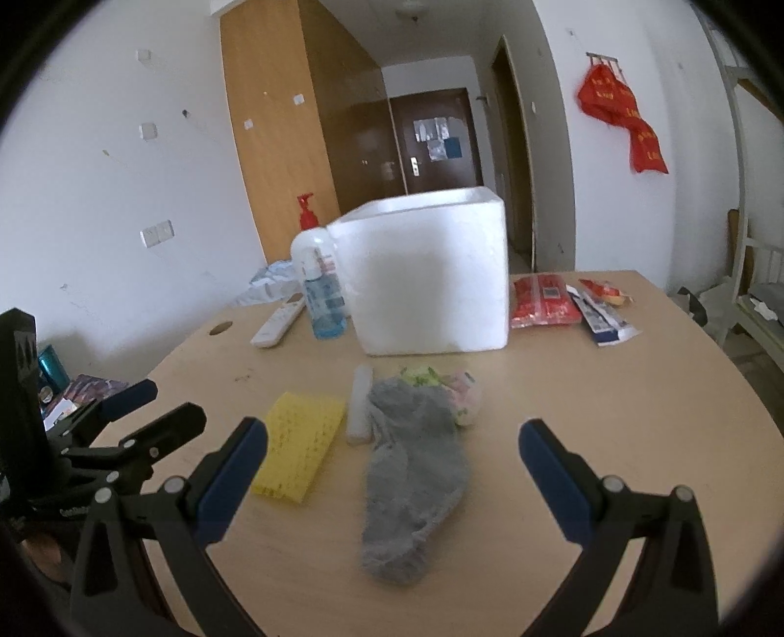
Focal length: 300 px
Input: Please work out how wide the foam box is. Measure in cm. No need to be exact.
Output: roughly 17 centimeters
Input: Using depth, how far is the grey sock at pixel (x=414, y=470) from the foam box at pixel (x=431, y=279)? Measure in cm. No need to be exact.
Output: roughly 18 centimeters
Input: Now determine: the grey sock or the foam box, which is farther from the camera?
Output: the foam box
